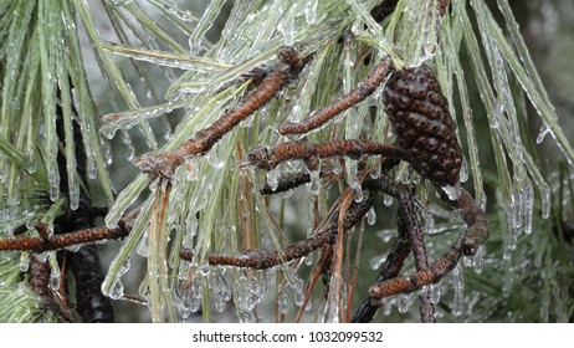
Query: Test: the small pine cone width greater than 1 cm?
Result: yes
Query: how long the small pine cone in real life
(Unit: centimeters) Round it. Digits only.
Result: 5
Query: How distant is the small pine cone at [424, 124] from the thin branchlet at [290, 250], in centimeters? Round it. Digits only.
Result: 9
